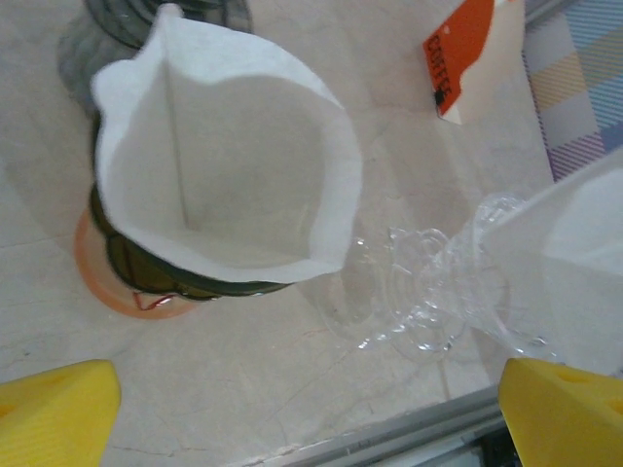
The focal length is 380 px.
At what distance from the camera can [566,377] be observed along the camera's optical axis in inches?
3.10

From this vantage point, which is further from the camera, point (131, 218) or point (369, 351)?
point (369, 351)

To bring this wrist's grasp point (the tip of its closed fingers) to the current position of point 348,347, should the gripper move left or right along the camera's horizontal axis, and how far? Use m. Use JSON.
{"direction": "right", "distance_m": 0.039}

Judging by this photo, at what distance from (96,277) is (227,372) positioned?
11.8cm

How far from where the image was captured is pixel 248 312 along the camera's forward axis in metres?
0.317

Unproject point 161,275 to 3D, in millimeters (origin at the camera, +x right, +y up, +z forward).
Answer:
(-75, -21, 197)

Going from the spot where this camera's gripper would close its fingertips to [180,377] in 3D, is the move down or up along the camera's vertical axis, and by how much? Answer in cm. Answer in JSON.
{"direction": "down", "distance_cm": 6.9}

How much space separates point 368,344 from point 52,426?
1.101ft

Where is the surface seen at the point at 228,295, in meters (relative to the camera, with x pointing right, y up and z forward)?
(-0.027, -0.021, 0.134)

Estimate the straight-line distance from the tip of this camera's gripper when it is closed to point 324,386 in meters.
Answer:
0.267

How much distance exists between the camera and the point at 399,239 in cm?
44.0

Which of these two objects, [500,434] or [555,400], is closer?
[555,400]

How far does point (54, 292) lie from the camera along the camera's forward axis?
0.245m

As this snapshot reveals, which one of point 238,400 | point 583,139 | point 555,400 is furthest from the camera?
point 583,139

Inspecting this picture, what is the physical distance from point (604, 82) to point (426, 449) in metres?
0.746

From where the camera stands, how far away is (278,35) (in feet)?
1.344

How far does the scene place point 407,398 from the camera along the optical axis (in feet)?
1.283

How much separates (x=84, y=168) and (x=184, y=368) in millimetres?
162

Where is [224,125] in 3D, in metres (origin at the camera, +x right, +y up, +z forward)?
(-0.037, 0.049, 0.171)

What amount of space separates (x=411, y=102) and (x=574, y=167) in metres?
0.452

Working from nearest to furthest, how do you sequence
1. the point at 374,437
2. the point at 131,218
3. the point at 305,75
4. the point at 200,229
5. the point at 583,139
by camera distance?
the point at 131,218 → the point at 305,75 → the point at 200,229 → the point at 374,437 → the point at 583,139

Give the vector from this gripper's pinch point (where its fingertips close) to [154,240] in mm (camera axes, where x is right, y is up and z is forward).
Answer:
(-49, 33, 30)

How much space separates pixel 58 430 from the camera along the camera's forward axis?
72 mm

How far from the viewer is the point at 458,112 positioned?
545 mm

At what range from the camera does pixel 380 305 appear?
1.311 ft

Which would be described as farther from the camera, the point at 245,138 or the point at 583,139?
the point at 583,139

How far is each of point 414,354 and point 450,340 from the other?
0.065m
